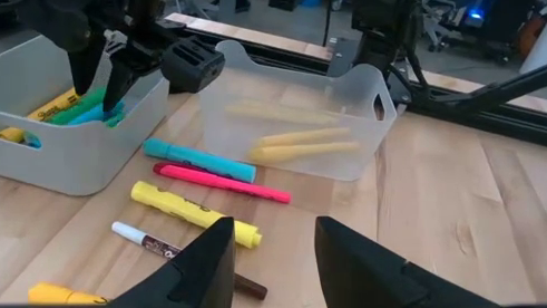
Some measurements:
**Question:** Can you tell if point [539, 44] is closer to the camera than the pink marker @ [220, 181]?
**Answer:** Nope.

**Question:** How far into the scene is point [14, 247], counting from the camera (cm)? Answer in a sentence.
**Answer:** Relative to the camera, point [14, 247] sits at a depth of 25.6 centimetres.

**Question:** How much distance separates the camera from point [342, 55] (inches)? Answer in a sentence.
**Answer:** The distance between the lens and point [342, 55] is 24.2 inches.

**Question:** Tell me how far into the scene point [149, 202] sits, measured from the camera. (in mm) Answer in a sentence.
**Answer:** The depth of point [149, 202] is 307 millimetres.

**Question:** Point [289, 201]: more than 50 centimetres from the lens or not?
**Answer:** Nope.

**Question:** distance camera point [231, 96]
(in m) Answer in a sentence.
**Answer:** From where the picture was taken, point [231, 96] is about 0.354 metres away.

